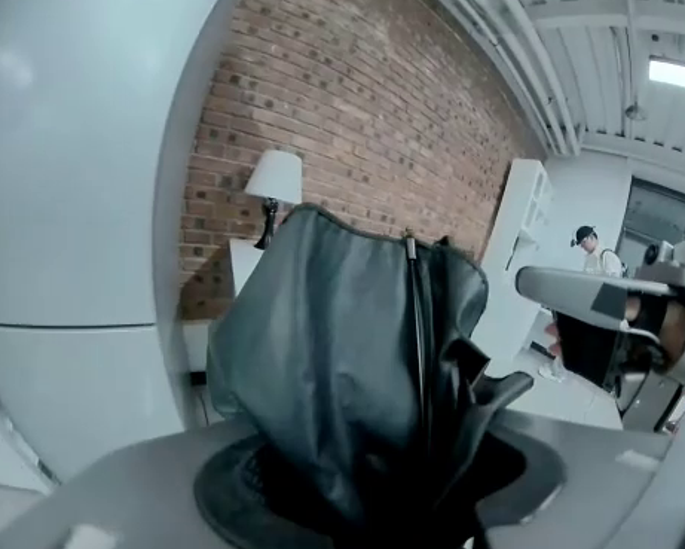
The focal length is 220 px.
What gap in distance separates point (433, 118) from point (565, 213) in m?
2.302

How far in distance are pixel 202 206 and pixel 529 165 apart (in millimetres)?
2456

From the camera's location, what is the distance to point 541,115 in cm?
152.7

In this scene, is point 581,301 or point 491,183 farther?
point 491,183

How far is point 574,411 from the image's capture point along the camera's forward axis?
98.5 cm

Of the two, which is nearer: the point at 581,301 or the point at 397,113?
the point at 581,301

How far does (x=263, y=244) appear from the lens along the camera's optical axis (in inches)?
34.10

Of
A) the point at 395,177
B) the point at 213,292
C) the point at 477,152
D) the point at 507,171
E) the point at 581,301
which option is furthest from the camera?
the point at 507,171

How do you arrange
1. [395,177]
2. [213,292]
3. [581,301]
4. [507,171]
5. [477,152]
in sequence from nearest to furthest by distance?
[581,301] → [213,292] → [395,177] → [477,152] → [507,171]

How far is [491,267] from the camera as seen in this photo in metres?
1.830

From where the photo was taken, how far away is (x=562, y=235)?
1939mm

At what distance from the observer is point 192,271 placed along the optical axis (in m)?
0.896

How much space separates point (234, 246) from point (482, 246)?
2.085 meters

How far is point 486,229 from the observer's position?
6.177 feet

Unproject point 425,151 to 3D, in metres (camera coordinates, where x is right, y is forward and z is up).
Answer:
(0.488, 1.247, 0.781)

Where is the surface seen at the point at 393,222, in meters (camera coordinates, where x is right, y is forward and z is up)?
(0.297, 1.317, 0.318)

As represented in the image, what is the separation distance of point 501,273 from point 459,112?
4.597 feet

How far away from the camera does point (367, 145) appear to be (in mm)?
1072

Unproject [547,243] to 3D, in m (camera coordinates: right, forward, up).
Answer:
(2.518, 2.090, 0.451)

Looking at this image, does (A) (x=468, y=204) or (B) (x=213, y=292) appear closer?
(B) (x=213, y=292)

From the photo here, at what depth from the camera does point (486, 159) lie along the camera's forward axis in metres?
1.551

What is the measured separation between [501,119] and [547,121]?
836 millimetres

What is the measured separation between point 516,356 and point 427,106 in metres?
2.487
